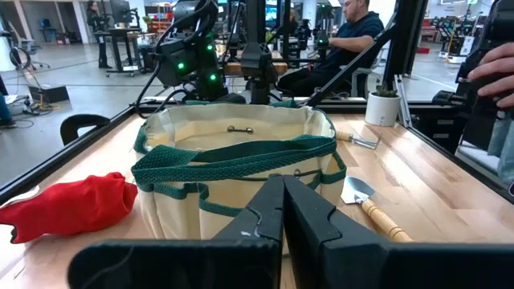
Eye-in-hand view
In 'from the camera, the red glove at (83, 205) is on the ___ of the trowel at (357, 192)', which option is correct, left or right? Answer: left
If a line-scan sensor read this frame column by column starting from the right edge, which would it capture first, the wooden handle at (397, 234) or the red glove at (83, 205)? Answer: the wooden handle
Would telling the robot to swing its gripper leftward in the camera frame send it away from it or toward it, with respect to the wooden handle at (397, 234)? Answer: away from it
Within the frame, could more equal-width items be lined up side by side to the left of the trowel at (357, 192) than to its right? Answer: yes
